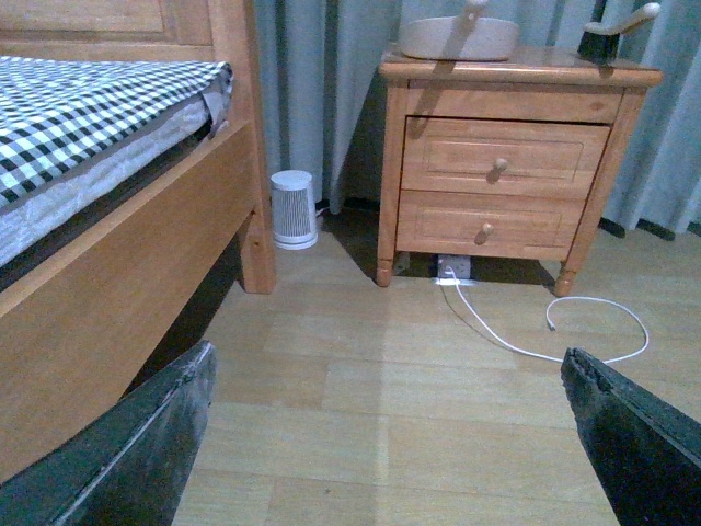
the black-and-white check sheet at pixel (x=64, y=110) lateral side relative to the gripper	Left
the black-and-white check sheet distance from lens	0.396m
